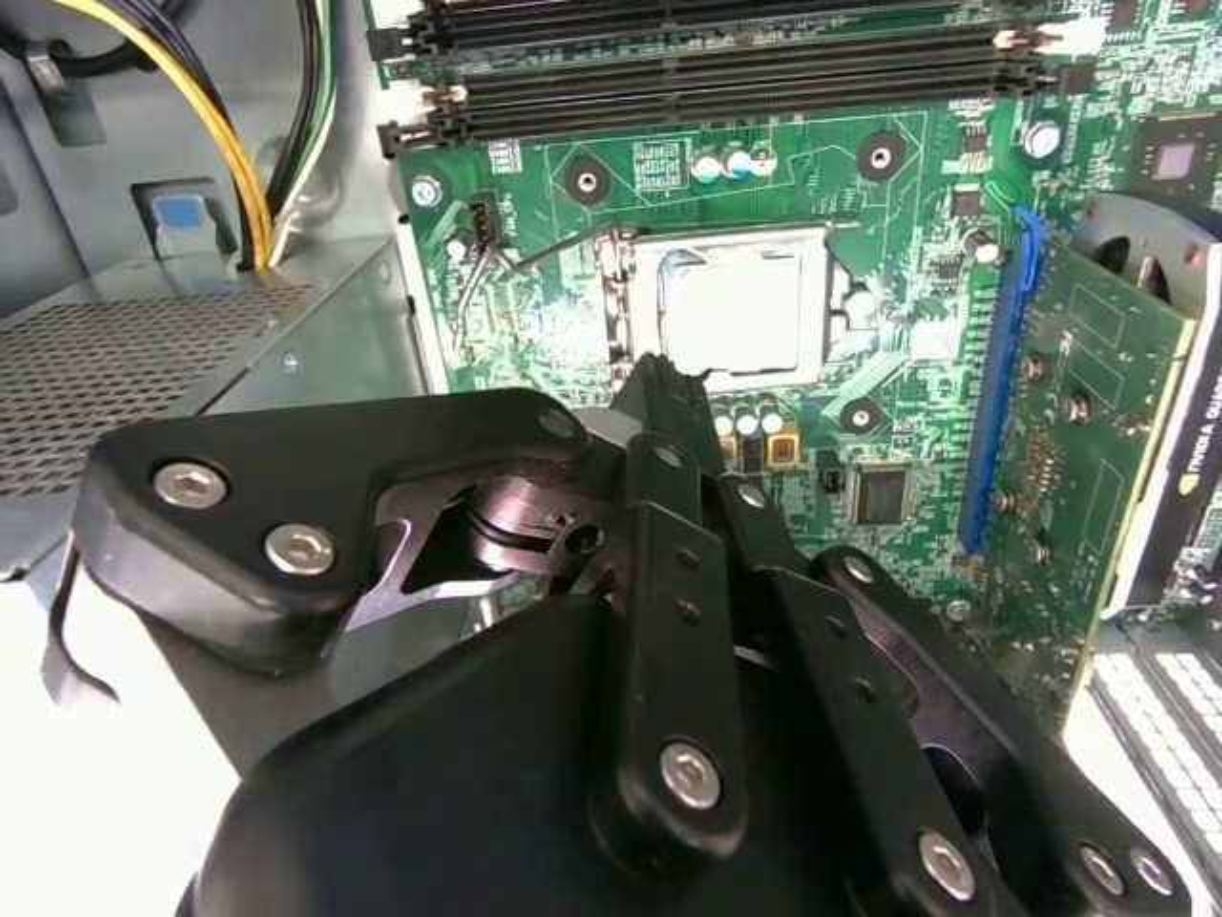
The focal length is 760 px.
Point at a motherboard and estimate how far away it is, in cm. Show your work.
Position in the image: (821, 209)
Opposite edges: (430, 362), (1184, 362)
Size in pixels = 1184 - 430 = 754 px
Physical size ~ 18.9 cm
Distance = focal length * physical size / size in pixels = 760 * 18.9 / 754 = 19.1 cm
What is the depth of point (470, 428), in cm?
10.4
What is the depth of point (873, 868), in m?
0.064
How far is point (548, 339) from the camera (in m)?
0.223
